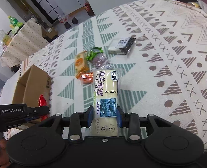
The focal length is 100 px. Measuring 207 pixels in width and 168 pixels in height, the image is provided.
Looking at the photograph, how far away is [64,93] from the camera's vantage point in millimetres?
297

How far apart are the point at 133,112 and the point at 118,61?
0.143 metres

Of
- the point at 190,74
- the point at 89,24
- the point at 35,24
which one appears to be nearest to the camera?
the point at 190,74

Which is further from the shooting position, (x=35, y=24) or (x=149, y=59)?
(x=35, y=24)

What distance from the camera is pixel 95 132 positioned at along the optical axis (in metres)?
0.122

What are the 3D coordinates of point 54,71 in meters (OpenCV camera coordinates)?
(-0.198, -0.053, 0.380)

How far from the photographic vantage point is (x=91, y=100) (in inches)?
9.69

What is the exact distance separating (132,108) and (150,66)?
10.9 cm

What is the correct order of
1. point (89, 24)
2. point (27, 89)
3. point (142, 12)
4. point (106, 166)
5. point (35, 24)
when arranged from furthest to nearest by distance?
point (35, 24) > point (89, 24) > point (142, 12) > point (27, 89) > point (106, 166)

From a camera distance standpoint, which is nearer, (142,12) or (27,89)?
(27,89)

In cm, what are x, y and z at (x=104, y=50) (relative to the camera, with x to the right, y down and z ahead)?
(0.4, -10.7, 31.4)

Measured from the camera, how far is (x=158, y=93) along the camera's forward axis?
0.603 ft

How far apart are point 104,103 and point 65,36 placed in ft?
1.733

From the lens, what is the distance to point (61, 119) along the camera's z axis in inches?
3.17

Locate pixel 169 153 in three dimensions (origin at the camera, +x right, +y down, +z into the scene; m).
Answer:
(0.035, 0.037, 0.036)

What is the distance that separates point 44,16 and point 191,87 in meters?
3.613

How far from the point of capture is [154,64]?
220 mm

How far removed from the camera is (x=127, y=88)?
221 millimetres

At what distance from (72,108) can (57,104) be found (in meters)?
0.068

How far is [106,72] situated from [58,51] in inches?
16.32

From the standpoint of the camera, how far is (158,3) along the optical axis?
0.309m

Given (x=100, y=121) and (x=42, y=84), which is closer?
(x=100, y=121)

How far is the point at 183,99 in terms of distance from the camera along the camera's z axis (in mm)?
152
